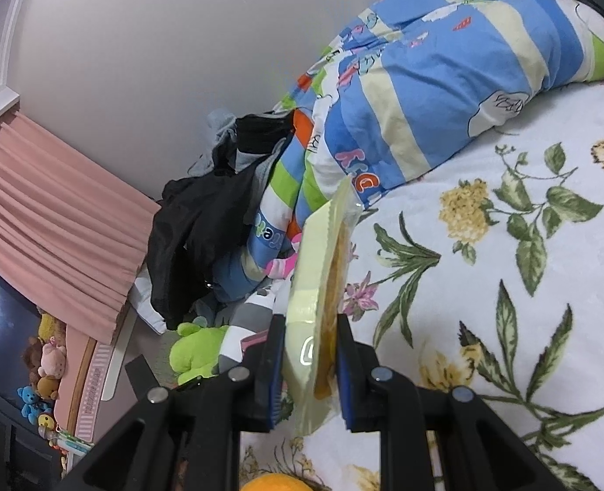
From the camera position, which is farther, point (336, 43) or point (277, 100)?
point (277, 100)

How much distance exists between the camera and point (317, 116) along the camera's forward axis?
513 millimetres

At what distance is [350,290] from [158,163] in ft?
4.077

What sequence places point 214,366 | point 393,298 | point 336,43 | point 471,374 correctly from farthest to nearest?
point 336,43 > point 214,366 > point 393,298 > point 471,374

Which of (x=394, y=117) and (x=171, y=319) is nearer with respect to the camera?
(x=394, y=117)

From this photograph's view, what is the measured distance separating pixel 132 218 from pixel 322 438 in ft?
4.505

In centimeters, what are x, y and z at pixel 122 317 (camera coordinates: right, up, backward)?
(-84.7, -32.9, -102.6)

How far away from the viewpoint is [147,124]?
3.390 ft

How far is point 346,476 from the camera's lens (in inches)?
9.21

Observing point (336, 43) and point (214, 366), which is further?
point (336, 43)

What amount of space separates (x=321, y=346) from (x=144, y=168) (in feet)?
4.882

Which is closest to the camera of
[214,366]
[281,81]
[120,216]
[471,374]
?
[471,374]

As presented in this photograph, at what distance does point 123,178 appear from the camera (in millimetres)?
1271

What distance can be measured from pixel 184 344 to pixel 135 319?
0.760 m

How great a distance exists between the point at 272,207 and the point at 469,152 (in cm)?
38.5

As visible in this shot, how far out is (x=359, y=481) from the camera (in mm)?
218

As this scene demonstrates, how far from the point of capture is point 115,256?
1.030m

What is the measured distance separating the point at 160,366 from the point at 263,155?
92.2 centimetres

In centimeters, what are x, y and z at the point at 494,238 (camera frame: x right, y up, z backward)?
(22.2, 1.0, -25.4)

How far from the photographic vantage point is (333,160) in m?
0.431

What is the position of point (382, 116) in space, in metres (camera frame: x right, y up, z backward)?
(0.117, 0.192, -0.353)

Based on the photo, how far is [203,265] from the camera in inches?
21.86

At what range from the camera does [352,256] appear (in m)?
0.456
